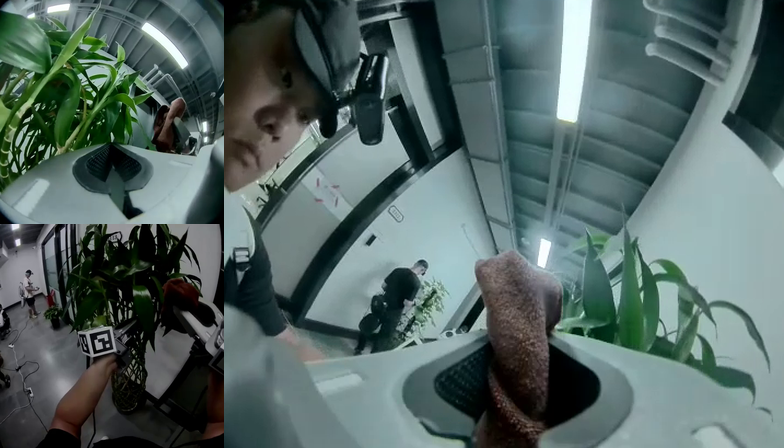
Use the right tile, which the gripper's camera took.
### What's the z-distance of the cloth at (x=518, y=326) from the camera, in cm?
7.2 cm

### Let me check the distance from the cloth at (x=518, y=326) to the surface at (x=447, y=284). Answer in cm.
380.4 cm

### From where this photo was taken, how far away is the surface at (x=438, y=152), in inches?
91.1 in

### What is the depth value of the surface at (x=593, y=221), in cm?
227.2 cm

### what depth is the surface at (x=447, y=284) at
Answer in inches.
134.9 in

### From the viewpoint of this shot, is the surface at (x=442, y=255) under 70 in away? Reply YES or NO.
NO

